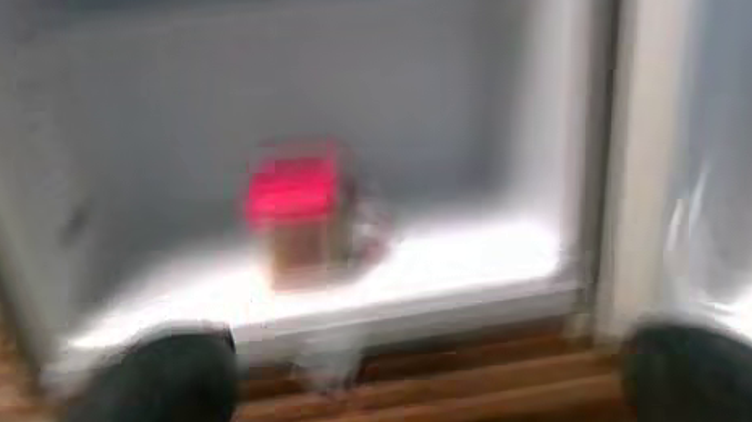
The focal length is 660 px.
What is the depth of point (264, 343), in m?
0.434
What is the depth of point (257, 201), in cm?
43.8
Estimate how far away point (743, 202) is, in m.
0.290
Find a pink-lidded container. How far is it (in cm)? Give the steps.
Position in the image: (298, 211)
Edges: (247, 220), (347, 210)
Size in the image = sqrt((347 - 247)**2 + (220 - 210)**2) = 100 px
Physical size ~ 6.7 cm
Distance = focal length * physical size / size in the image = 660 * 6.7 / 100 = 44.2 cm
